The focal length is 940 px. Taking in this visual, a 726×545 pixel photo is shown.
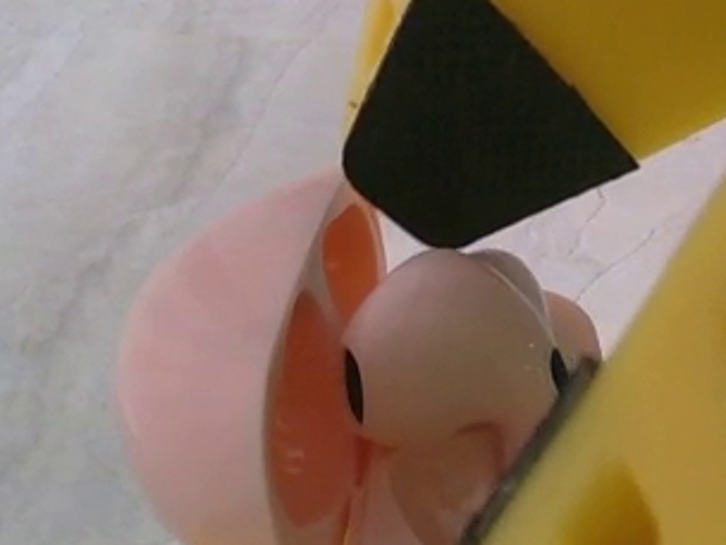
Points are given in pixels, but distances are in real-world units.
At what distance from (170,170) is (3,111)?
6.4 centimetres

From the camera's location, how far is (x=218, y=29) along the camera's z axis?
0.37m

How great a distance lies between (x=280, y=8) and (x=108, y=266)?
144 mm

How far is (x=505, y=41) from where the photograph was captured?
7.7cm

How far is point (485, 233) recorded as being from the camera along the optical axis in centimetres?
8.7

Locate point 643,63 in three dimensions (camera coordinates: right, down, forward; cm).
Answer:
(2.5, -1.8, 7.9)

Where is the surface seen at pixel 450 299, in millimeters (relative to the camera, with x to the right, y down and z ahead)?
(8, 2, 83)

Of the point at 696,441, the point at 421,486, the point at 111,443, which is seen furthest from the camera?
the point at 111,443

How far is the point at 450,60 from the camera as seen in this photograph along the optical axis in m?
0.08

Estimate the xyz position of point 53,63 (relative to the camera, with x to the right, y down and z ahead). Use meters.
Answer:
(-0.112, -0.077, 0.354)

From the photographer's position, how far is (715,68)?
80 millimetres

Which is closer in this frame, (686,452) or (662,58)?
(686,452)

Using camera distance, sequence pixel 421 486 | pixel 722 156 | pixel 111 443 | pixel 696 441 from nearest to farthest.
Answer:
pixel 696 441 → pixel 421 486 → pixel 111 443 → pixel 722 156

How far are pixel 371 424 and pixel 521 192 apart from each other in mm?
26

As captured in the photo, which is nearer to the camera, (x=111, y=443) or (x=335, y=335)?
(x=335, y=335)

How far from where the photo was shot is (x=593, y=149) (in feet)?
0.27

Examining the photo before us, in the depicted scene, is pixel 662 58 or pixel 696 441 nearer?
pixel 696 441

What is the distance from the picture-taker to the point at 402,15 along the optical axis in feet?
0.25

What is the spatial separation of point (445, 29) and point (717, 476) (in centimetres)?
5.0

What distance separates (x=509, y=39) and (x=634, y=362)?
4.4 cm

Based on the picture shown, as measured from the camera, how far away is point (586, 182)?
0.09 meters

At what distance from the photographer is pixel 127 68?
0.35m

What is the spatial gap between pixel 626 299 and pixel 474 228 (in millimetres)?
226
